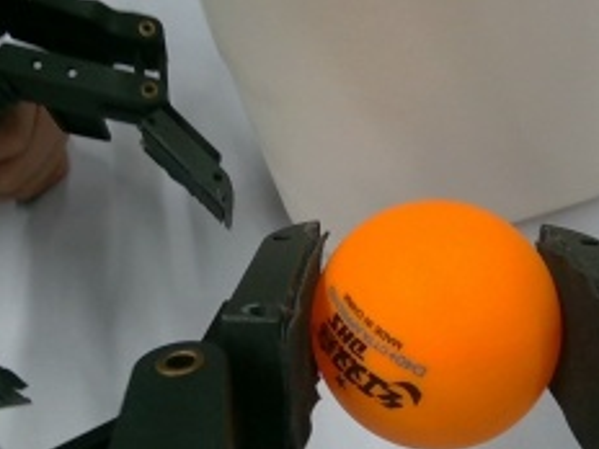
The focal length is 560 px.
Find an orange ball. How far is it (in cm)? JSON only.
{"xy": [437, 308], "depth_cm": 6.8}
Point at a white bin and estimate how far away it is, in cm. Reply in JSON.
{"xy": [509, 63], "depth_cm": 13.9}
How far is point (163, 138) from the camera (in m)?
0.175
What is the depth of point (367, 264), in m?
0.073
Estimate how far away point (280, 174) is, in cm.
18.0
